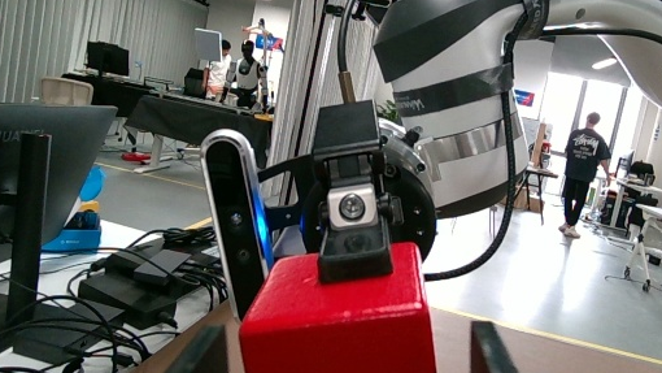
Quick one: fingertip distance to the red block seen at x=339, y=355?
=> 0.022 m
